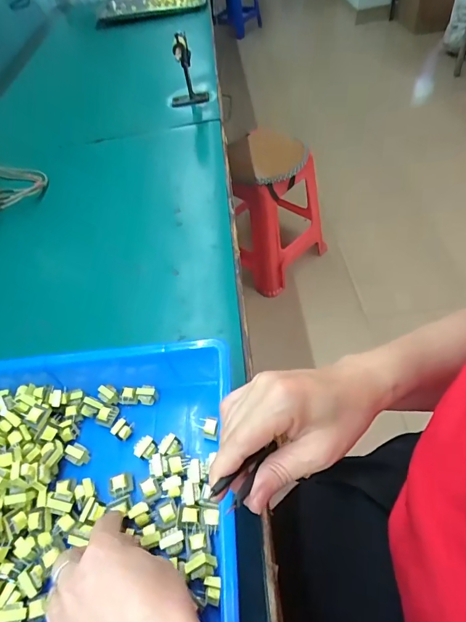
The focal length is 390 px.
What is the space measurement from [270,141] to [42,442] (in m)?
1.256

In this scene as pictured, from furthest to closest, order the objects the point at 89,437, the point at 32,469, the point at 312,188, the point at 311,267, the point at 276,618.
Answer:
the point at 311,267 > the point at 312,188 > the point at 89,437 > the point at 32,469 > the point at 276,618

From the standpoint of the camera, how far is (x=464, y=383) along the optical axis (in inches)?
9.54

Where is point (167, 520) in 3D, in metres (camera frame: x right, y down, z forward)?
(-0.054, 0.174, 0.331)

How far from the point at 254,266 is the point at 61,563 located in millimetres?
1139

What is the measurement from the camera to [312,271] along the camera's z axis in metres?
1.467

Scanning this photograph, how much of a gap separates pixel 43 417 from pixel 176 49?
684mm

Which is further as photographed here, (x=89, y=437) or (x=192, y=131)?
(x=192, y=131)

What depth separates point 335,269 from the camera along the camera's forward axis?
4.946ft

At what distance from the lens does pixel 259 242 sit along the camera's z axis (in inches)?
51.34

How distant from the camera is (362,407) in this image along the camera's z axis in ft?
0.854

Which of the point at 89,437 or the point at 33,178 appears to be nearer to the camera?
the point at 89,437

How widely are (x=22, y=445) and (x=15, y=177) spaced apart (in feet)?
1.836

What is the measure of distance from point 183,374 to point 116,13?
1446 mm

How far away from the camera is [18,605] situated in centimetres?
29.9

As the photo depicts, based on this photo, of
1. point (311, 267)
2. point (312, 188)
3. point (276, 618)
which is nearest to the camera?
point (276, 618)

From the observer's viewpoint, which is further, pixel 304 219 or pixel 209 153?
pixel 304 219

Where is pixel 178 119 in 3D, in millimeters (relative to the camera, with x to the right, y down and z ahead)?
(-120, -424, 863)

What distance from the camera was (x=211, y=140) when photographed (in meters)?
0.764

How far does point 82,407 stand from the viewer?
40.1 cm

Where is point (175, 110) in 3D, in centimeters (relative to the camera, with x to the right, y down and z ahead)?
(-12.5, -43.8, 85.1)

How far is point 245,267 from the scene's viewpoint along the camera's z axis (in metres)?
1.340

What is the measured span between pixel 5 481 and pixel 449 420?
0.344 meters
